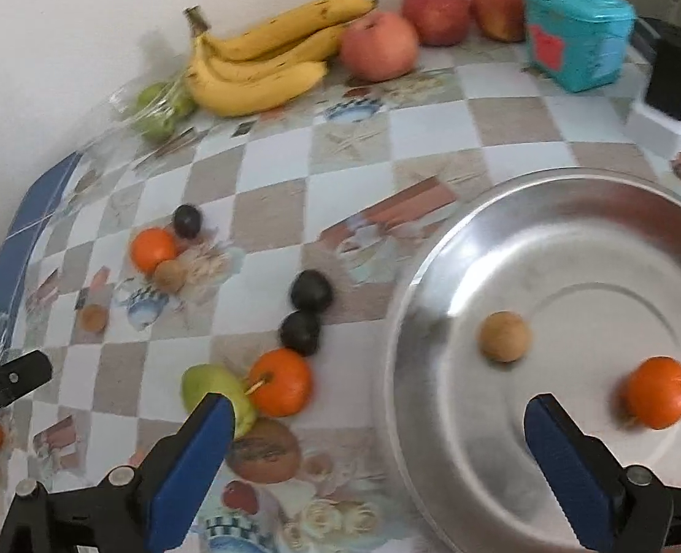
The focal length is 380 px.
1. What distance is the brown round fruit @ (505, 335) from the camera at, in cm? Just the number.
16.9
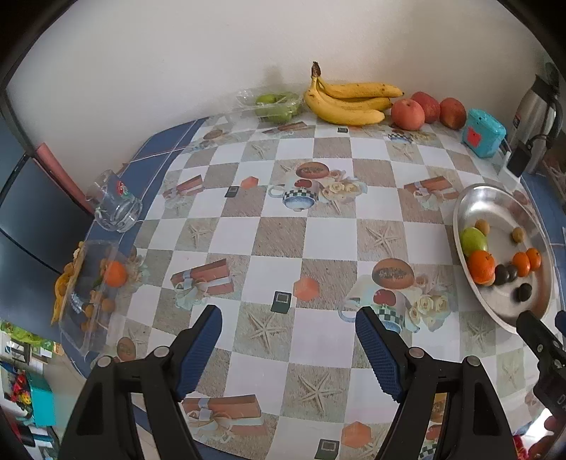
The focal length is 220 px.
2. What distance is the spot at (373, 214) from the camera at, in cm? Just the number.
27.7
